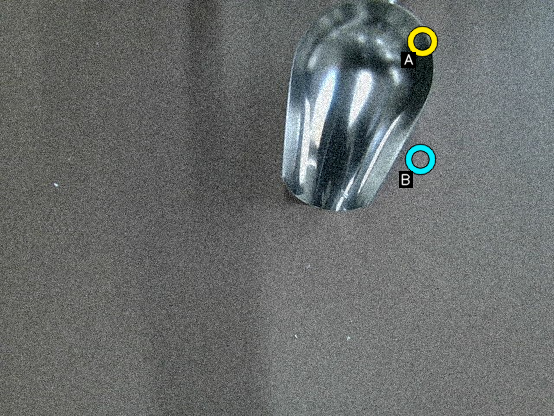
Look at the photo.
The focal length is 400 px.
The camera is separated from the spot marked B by 0.31 m.
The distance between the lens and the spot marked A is 0.29 m.
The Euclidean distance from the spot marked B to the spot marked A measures 0.09 m.
